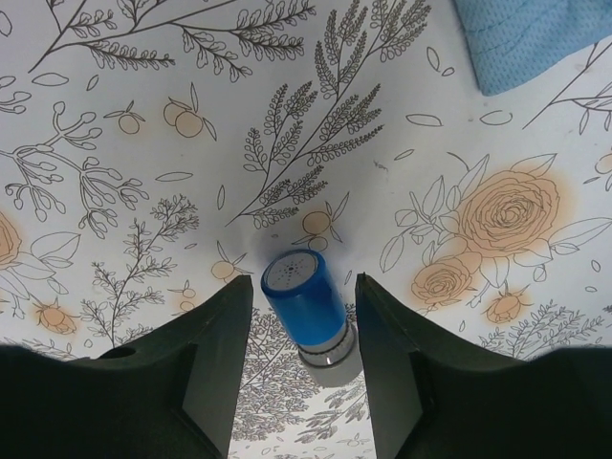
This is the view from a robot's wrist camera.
<question>Please estimate the fingertips' distance from the blue cylinder seen at column 298, row 287. A rough figure will do. Say it as you would aloud.</question>
<answer>nine millimetres</answer>
